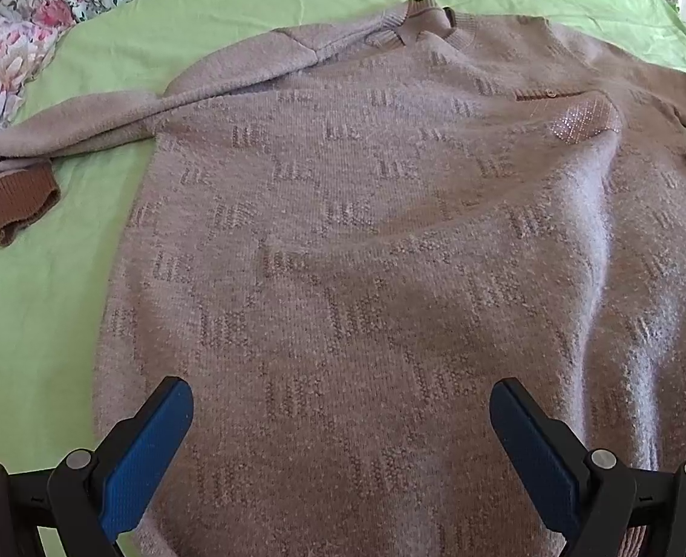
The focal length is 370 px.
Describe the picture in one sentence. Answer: A brownish-beige knitted sweater with a textured pattern lies spread on a light green sheet, with two black gripper fingers with blue pads in the foreground.
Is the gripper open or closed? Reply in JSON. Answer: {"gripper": "open"}
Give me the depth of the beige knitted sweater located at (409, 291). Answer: 6.7 inches
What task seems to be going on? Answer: Folding or handling clothing
